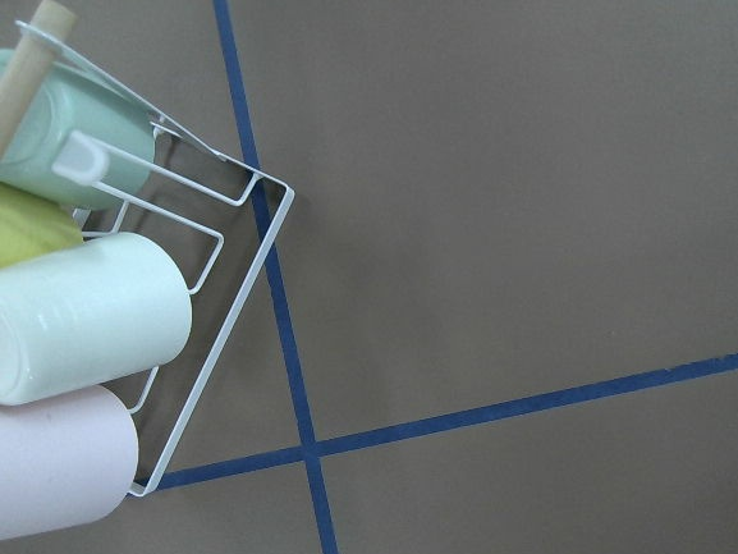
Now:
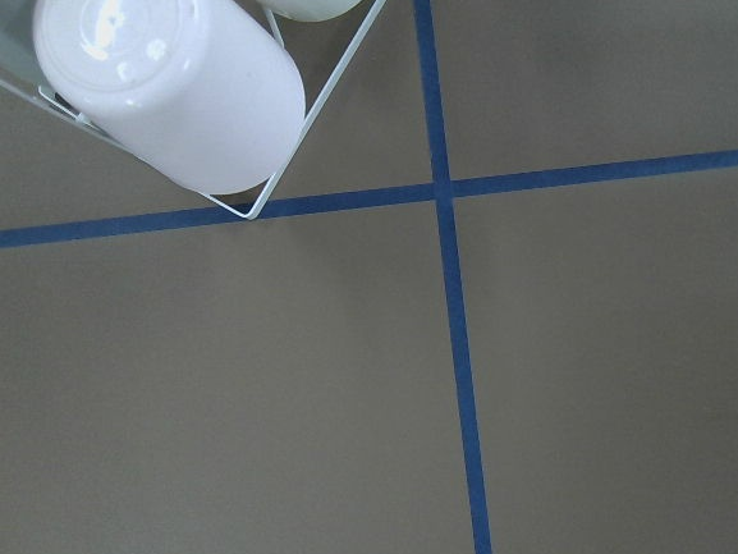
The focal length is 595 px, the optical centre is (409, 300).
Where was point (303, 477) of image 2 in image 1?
out of view
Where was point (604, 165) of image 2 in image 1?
[452, 414]
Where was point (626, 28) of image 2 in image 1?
[457, 290]
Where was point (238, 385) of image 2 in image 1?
out of view
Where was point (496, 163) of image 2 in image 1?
[355, 422]
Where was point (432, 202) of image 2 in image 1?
[302, 463]
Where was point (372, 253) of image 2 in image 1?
[254, 513]
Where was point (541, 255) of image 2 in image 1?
[403, 502]
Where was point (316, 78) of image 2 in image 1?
[196, 366]
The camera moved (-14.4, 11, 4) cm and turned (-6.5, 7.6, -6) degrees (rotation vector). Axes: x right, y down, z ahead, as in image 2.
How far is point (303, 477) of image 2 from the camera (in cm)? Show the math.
Match in image 1: out of view, so can't triangulate
Estimated depth ≈ 35.0 cm
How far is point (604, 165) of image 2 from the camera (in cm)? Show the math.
Match in image 1: (452, 414)
Lens distortion: small
With the camera's turn undone = (452, 414) rotated by (6.5, -7.6, 6) degrees = (364, 345)
Parallax in x = 364 - 604 = -240 px
Pixels from centre = 364 - 409 = -45 px
Depth = (focal length · move right - pixels from centre · move ahead) / parallax = (595 · (-14.4) - (-45) · 4) / (-240) = (-8568 - (-180)) / (-240) = -8388 / (-240) = 35.0 cm
